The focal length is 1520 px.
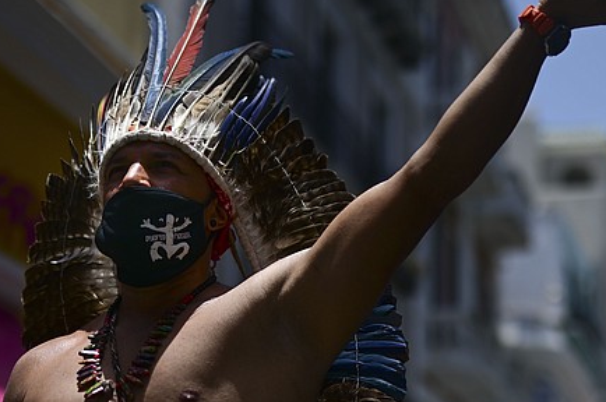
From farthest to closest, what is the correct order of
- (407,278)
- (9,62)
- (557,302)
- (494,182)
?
1. (557,302)
2. (494,182)
3. (407,278)
4. (9,62)

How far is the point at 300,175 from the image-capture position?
3.44 m

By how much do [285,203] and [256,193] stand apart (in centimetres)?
7

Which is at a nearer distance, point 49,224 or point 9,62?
point 49,224

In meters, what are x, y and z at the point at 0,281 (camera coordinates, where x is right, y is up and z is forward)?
(-1.82, -0.48, 9.31)

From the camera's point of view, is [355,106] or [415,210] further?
[355,106]

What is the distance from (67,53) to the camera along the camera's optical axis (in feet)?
32.9

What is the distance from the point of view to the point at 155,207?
3156mm

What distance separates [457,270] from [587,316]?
16.1 m

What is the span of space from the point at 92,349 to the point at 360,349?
1.83 feet

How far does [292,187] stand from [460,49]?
2374 cm

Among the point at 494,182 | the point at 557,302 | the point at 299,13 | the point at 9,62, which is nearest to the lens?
the point at 9,62

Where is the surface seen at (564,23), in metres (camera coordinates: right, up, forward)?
(0.48, 0.33, 2.78)

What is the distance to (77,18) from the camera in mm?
9907

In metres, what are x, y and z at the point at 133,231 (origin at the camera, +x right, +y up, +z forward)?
(-0.35, -0.06, 3.15)

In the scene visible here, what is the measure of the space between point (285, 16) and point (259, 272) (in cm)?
1326

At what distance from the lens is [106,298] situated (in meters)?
3.61

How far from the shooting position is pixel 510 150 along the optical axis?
37736mm

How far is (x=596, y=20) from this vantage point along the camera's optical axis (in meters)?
2.73

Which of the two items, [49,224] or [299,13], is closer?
[49,224]

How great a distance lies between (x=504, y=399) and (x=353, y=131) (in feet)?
32.4

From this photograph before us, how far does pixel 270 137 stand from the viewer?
3479mm

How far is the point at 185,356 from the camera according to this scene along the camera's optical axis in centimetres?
304
